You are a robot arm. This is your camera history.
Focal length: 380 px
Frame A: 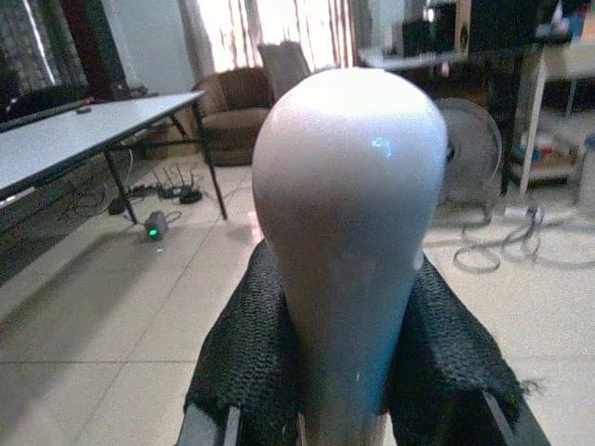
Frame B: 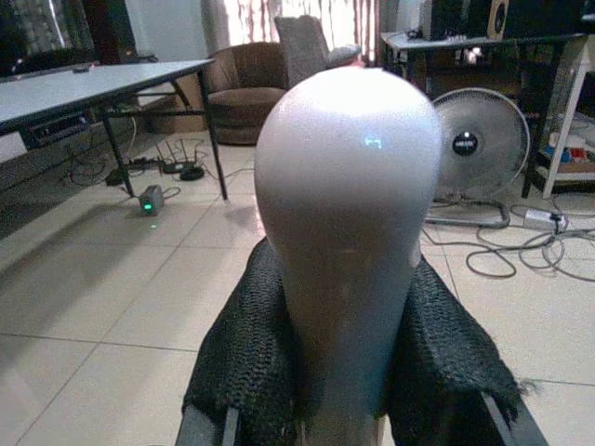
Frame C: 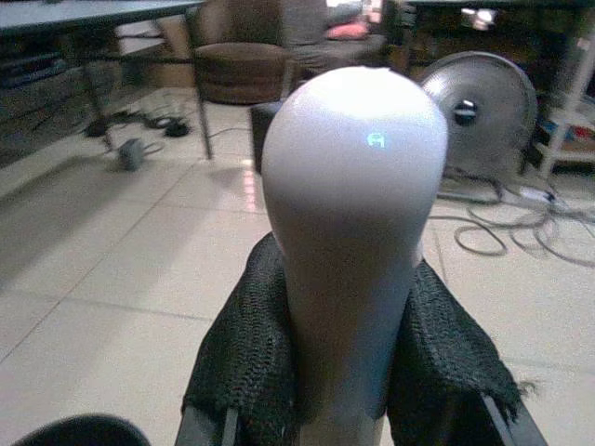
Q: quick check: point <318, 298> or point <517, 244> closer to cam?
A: point <318, 298>
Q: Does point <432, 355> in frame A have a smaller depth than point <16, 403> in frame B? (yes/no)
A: yes
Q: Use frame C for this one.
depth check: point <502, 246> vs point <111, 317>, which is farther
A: point <502, 246>
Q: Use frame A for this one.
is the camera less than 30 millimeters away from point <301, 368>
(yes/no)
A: no
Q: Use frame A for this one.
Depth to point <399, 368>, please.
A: 67 millimeters
